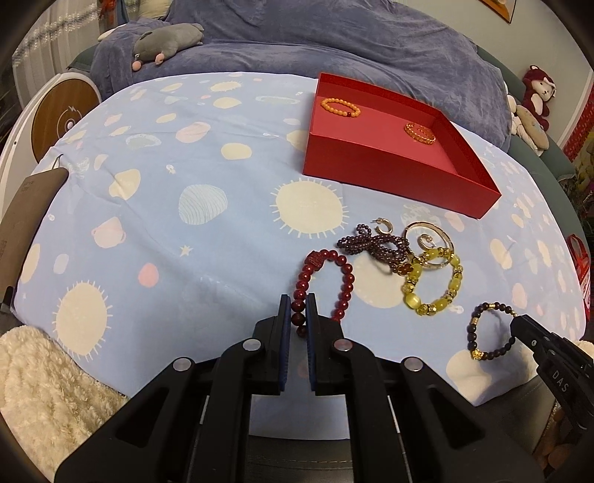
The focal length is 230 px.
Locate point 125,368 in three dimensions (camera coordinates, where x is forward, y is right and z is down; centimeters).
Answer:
(10.3, -11.6, 8.5)

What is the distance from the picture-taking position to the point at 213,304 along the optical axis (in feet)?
0.47

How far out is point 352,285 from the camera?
0.16 meters

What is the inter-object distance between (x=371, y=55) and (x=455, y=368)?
1343mm

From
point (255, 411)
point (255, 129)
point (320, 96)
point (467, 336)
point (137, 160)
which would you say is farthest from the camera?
point (320, 96)

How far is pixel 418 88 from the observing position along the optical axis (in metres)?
0.75

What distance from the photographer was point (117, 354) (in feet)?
0.35

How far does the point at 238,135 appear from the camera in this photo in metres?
0.25

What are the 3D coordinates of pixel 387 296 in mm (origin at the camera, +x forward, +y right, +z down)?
(162, 68, 42)

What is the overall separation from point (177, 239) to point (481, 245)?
1.041 ft

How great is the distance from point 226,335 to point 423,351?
0.467ft

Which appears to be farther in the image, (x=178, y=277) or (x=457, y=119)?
(x=457, y=119)

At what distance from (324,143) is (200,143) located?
14.9cm

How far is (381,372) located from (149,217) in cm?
20.2

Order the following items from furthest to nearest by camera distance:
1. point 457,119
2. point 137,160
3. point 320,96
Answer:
point 457,119
point 320,96
point 137,160

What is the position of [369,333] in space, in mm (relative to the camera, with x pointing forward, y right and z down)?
(144, 50, 64)

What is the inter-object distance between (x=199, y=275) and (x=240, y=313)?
40 millimetres

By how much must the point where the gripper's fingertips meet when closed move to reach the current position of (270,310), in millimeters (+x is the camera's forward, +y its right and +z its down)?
(15, -18, 11)

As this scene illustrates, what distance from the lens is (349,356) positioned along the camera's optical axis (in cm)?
6.6

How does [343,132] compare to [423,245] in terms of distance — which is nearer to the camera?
[423,245]

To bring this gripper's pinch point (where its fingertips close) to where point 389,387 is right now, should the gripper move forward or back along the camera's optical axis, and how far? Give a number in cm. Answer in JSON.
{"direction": "back", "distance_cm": 7.2}

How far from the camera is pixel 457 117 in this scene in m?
0.75

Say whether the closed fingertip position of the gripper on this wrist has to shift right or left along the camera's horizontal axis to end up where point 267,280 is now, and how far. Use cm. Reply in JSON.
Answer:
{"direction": "left", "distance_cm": 2.1}

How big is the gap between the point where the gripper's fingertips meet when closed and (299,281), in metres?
0.02

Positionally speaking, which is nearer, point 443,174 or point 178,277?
point 178,277

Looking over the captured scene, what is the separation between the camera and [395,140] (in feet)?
0.97

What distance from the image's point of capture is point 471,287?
0.17 meters
